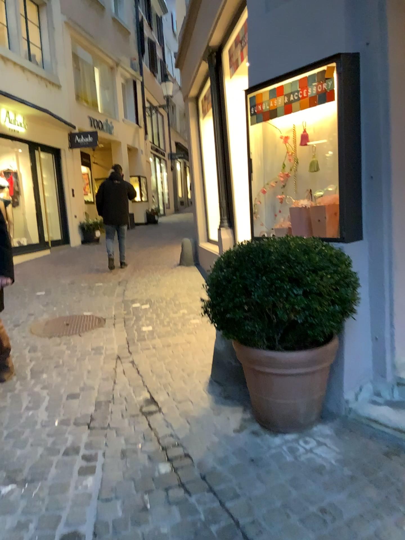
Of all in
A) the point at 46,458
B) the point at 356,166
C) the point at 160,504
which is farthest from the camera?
the point at 356,166

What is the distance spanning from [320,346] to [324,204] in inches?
31.9

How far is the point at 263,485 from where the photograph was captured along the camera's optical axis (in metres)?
1.93

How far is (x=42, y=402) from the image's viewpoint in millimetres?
2801

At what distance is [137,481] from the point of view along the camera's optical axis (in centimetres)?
200

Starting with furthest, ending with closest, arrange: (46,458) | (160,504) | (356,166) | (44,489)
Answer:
(356,166) → (46,458) → (44,489) → (160,504)

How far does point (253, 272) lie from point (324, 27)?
1401 millimetres

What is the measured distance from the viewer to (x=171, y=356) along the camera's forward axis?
3486 millimetres

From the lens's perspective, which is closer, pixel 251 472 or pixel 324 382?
pixel 251 472

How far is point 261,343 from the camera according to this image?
2.24 m

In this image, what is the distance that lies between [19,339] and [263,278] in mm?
2816

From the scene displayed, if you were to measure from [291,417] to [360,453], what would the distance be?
0.36 m

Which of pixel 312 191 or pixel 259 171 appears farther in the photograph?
pixel 259 171

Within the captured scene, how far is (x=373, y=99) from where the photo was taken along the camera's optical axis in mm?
2324

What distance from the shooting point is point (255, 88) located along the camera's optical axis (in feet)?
9.21

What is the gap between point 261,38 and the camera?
108 inches

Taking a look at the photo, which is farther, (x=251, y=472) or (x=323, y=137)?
(x=323, y=137)

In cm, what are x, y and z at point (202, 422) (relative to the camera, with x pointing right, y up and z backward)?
(0, -88, -249)

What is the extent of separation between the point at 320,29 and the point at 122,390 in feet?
8.05

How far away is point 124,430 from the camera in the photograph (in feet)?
8.03

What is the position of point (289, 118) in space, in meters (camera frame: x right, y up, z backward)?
(0.55, 0.91, -2.80)

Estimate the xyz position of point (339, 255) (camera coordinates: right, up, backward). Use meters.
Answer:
(0.70, 0.04, -2.27)

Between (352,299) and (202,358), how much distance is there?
1462 mm
